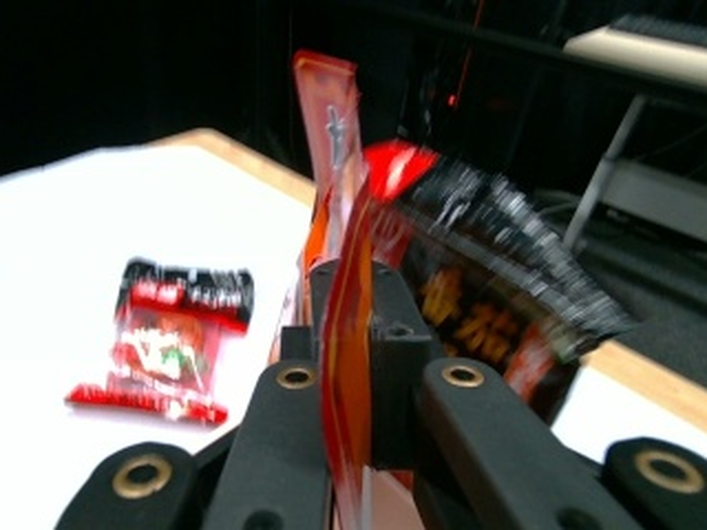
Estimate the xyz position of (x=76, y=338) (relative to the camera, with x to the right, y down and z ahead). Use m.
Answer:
(-0.219, 0.059, 0.360)

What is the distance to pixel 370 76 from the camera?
1583 mm

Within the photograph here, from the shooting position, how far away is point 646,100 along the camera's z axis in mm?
1412

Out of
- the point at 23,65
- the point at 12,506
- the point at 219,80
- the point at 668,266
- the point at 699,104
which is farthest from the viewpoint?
the point at 668,266

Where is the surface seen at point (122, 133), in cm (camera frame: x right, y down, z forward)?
(-69.8, -39.8, 139.2)

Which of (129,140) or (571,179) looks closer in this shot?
(129,140)

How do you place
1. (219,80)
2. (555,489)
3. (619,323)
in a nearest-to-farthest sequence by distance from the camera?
(555,489)
(619,323)
(219,80)

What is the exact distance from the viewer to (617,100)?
5.927ft

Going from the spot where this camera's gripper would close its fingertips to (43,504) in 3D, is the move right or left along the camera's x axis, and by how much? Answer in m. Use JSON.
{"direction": "left", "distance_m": 0.180}

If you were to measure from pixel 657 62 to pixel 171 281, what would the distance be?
41.88 inches

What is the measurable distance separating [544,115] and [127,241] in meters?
1.865

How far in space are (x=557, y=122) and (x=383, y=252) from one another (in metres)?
1.951

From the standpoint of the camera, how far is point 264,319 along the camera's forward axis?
1.347ft

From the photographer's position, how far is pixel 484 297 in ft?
0.652

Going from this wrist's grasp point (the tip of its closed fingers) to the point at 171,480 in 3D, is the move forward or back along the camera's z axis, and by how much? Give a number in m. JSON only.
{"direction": "back", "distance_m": 0.062}

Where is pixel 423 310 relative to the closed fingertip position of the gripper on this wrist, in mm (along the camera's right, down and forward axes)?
(33, 14, 112)

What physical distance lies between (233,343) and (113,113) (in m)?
1.246

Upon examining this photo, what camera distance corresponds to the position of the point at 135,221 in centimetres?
49.3

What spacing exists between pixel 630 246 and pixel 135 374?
6.552 feet

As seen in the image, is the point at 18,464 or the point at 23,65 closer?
the point at 18,464

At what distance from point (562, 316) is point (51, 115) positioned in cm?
144.1

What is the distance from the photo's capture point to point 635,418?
387mm

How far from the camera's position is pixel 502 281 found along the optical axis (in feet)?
0.570

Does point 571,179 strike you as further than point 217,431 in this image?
Yes

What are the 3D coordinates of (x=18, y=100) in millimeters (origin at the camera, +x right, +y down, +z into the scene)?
(-850, -419, 1141)

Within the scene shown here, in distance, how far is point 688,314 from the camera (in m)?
1.626

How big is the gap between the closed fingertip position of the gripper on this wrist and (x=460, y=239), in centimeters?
8.4
